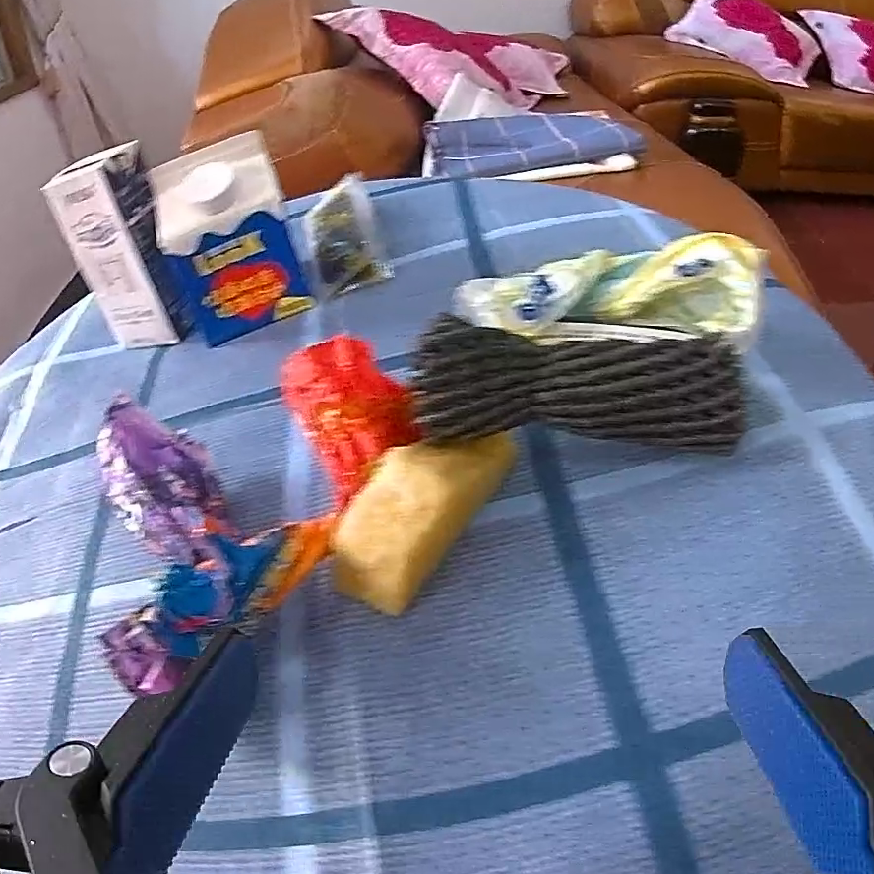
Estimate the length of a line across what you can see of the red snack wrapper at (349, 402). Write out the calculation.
Actual span ≈ 4.7 cm
Endpoints: (320, 343), (378, 459)
Span in the image = √((378 − 320)² + (459 − 343)²) = 130 px
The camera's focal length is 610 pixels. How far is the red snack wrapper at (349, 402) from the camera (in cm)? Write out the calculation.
Depth = focal length × actual span ÷ span in the image = 610 × 4.7 ÷ 130 = 22.1 cm
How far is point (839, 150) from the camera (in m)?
1.50
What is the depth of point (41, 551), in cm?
23.8
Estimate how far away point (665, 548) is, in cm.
20.4
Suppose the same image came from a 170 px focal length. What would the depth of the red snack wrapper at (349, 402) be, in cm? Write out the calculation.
Depth = focal length × actual span ÷ span in the image = 170 × 4.7 ÷ 130 = 6.1 cm
